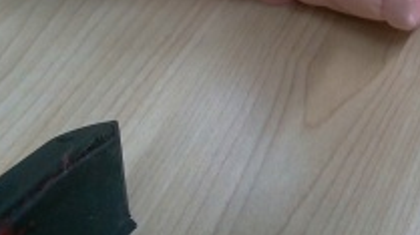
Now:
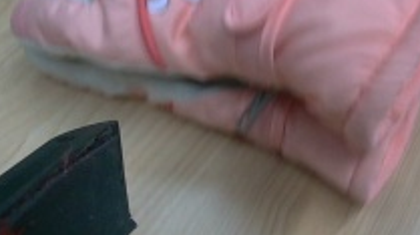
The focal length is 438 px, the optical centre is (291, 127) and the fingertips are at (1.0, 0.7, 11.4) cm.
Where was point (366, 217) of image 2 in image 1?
[411, 54]
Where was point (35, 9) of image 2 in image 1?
out of view
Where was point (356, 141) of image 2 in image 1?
out of view
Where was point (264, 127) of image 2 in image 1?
out of view
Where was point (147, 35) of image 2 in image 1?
out of view
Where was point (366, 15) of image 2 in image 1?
out of view
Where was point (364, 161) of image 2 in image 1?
out of view
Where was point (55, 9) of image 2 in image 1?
out of view
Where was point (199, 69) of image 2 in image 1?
out of view
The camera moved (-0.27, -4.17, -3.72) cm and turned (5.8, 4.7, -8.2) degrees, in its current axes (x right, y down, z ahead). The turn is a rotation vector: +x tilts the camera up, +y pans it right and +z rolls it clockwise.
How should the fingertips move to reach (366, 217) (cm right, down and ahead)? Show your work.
Same point in image 1: (411, 54)
Lens distortion: small
With the camera's turn undone = (411, 54) rotated by (-5.8, -4.7, 8.2) degrees = (378, 115)
Shift in y = 115 - 217 = -102 px
Pixels from centre = 115 - 127 = -12 px
Depth = (focal length × move down - pixels from centre × move ahead) / shift = (438 × (-4.17) - (-12) × (-3.72)) / (-102) = (-1826.46 - 44.64) / (-102) = -1871.1 / (-102) = 18.3 cm
Right of the camera = (x - centre x) × depth / focal length = (366 - 291) × 18.3 / 438 = 3.1 cm
Down from the camera = (y - centre y) × depth / focal length = (217 - 127) × 18.3 / 438 = 3.8 cm
From the fingertips = (right, down, depth) - fingertips = (3.1, 3.8, 18.3) - (1.0, 0.7, 11.4) = (2.1, 3.1, 6.9) cm
If I closed now, would that point be between the fingertips? no
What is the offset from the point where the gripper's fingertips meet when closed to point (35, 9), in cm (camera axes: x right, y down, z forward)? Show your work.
Same point in image 1: out of view, so can't triangulate
Estimated depth ≈ 18.6 cm
Right of the camera ≈ -11.0 cm
Down from the camera ≈ -5.1 cm
From the fingertips = (right, down, depth) - fingertips = (-11.0, -5.1, 18.6) - (1.0, 0.7, 11.4) = (-12.0, -5.8, 7.2) cm
If I closed now, would that point be between the fingertips? no
